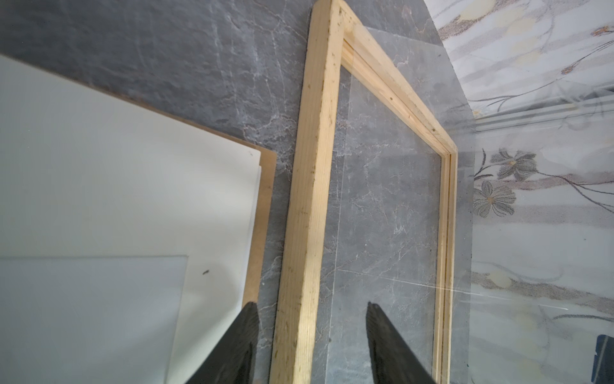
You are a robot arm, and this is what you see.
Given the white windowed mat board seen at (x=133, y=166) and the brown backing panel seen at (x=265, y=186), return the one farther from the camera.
the brown backing panel

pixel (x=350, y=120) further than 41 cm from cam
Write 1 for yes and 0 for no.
0

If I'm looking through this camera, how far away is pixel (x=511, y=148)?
60.9 cm

